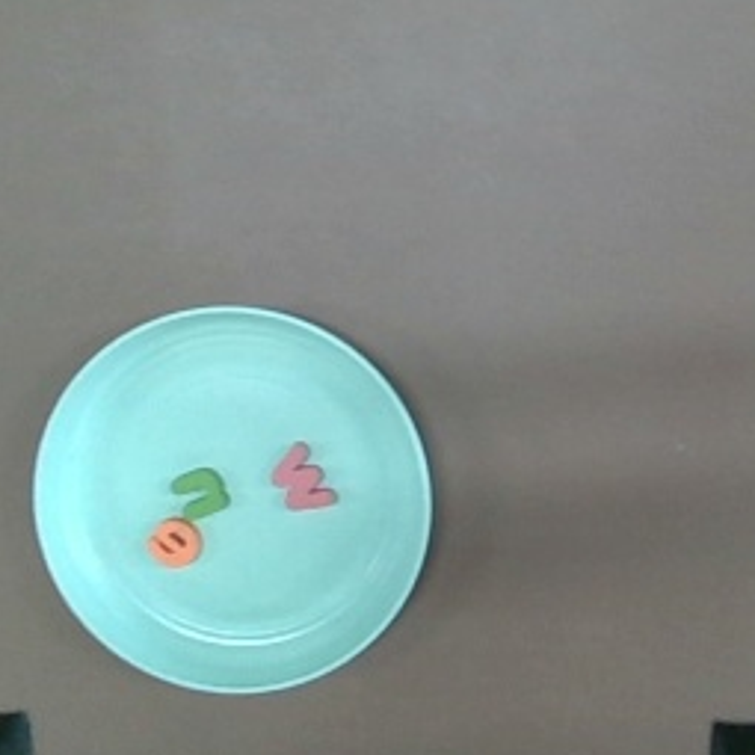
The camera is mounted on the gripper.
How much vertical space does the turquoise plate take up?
about 19 mm
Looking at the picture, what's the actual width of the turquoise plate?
about 199 mm
